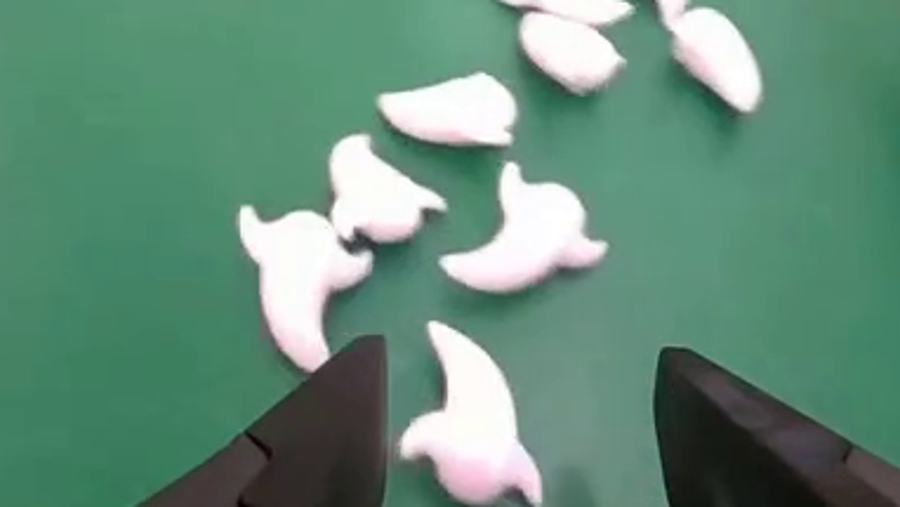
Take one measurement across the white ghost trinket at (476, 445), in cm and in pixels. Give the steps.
True span ≈ 2.6 cm
Opposite edges: (462, 504), (496, 364)
Span in pixels = √((496 − 462)² + (504 − 364)²) = 144 px
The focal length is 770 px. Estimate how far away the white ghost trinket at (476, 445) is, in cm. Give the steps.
Distance from the camera = focal length × true span ÷ span in pixels = 770 × 2.6 ÷ 144 = 13.9 cm
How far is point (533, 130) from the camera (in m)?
0.179
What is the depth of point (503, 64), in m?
0.190
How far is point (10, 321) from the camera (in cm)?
14.5
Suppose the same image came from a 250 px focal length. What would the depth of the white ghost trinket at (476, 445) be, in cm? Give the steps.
Distance from the camera = focal length × true span ÷ span in pixels = 250 × 2.6 ÷ 144 = 4.5 cm
